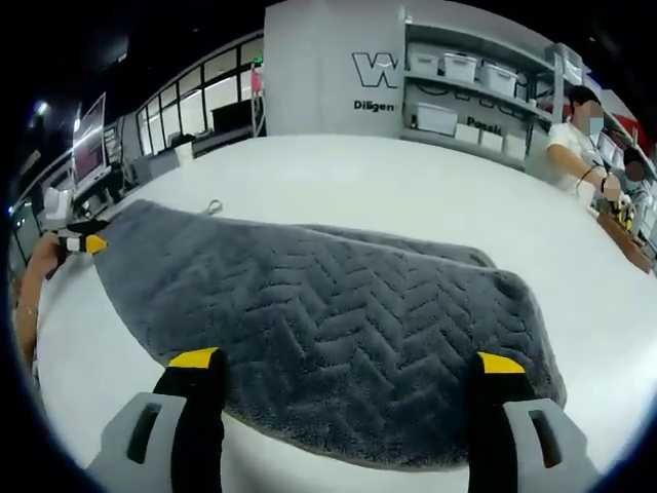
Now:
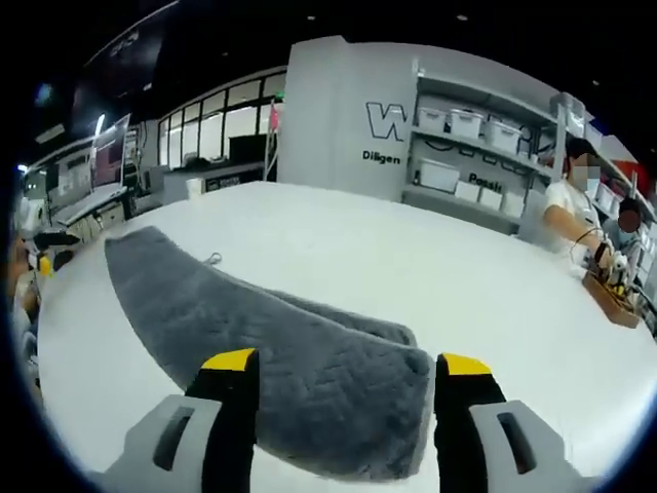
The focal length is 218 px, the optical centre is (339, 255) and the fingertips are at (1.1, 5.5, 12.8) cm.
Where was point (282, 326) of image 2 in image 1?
[326, 262]
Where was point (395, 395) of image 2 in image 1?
[505, 332]
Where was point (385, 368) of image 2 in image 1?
[480, 297]
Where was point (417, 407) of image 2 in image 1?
[533, 338]
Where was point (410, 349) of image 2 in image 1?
[495, 272]
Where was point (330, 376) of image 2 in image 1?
[418, 321]
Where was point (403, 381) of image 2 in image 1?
[506, 312]
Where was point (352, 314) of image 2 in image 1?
[407, 239]
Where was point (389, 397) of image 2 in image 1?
[499, 337]
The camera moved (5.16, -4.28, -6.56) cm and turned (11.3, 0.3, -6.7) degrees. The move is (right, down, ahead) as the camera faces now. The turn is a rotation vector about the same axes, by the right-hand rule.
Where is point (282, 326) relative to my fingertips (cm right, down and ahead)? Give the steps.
Match in image 1: (326, 262)
Lens distortion: too large to triangulate
Estimated depth: about 23.6 cm
Right of the camera: about -6.5 cm
Down from the camera: about 8.1 cm
From the fingertips = (right, down, depth) - fingertips = (-6.5, 8.1, 23.6) - (1.1, 5.5, 12.8) = (-7.6, 2.6, 10.8) cm
Between the fingers? no
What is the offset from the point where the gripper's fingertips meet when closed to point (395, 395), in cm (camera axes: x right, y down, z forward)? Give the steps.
Match in image 1: (505, 332)
Lens distortion: too large to triangulate
Estimated depth: about 16.0 cm
Right of the camera: about 5.0 cm
Down from the camera: about 12.5 cm
From the fingertips = (right, down, depth) - fingertips = (5.0, 12.5, 16.0) - (1.1, 5.5, 12.8) = (3.9, 7.0, 3.2) cm
Between the fingers? no
